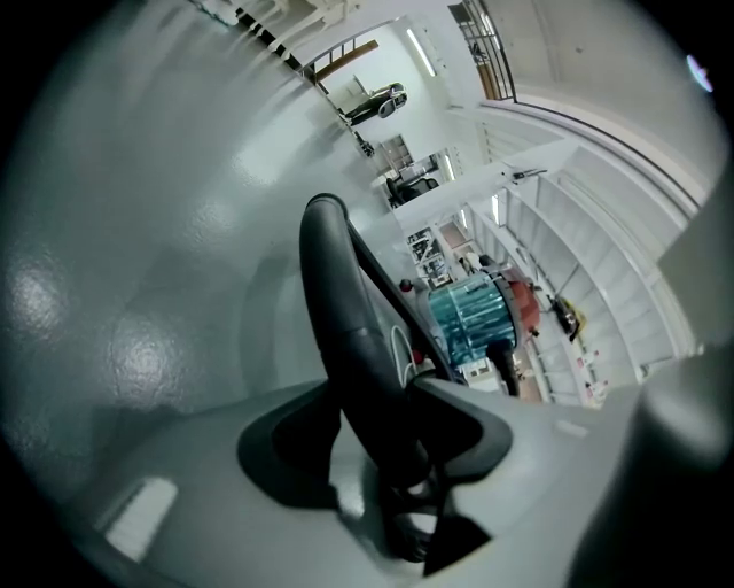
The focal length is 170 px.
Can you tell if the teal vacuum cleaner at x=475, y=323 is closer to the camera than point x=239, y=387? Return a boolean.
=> False
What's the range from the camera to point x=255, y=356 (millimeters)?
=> 140 millimeters.
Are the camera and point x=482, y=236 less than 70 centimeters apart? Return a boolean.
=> False
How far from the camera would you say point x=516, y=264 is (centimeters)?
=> 98.5 centimeters.
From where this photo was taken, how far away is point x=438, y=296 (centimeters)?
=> 58.1 centimeters.
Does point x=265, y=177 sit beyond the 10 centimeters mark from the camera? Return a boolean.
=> True
